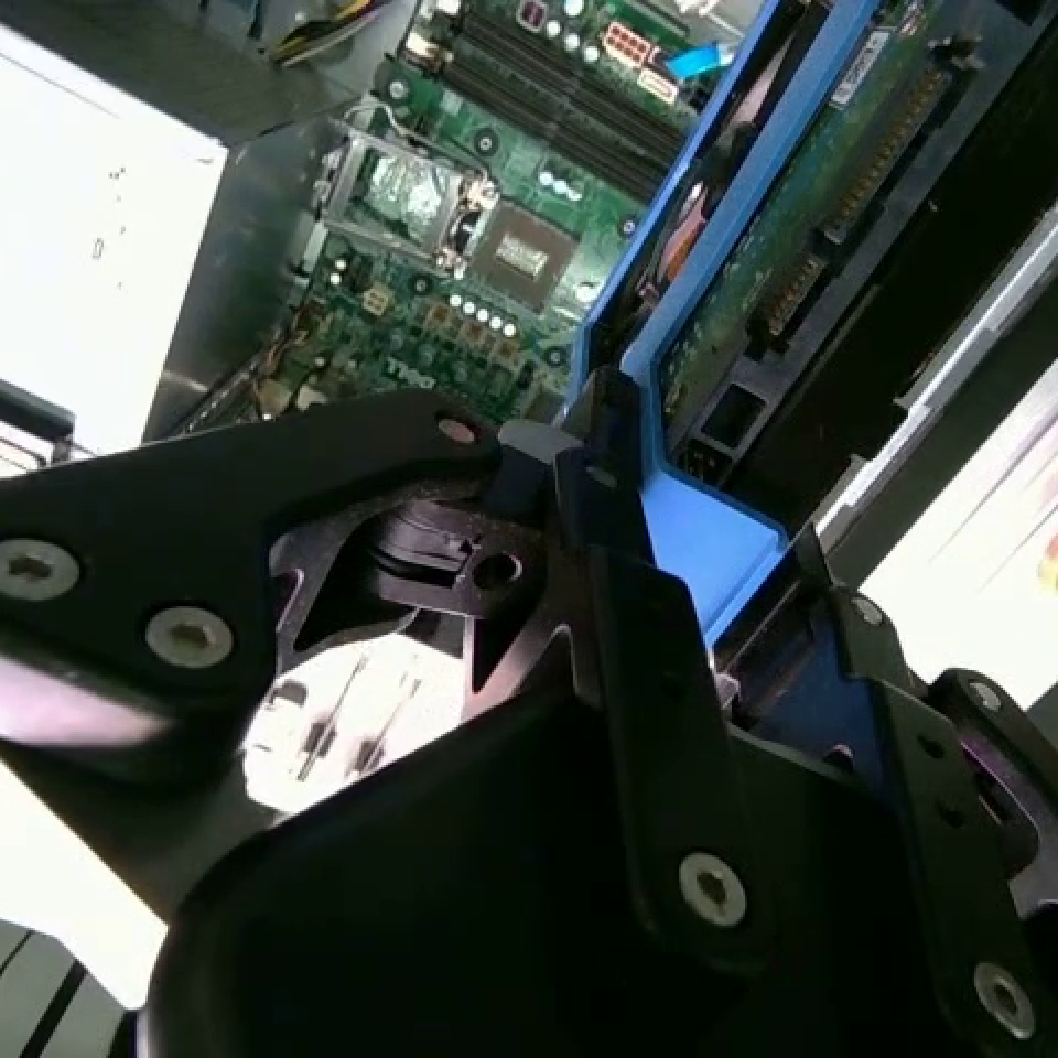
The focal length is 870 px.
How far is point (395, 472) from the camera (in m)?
0.097
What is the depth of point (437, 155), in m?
0.394
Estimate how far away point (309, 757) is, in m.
0.600
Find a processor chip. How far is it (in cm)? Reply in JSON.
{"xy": [525, 254], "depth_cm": 41.6}
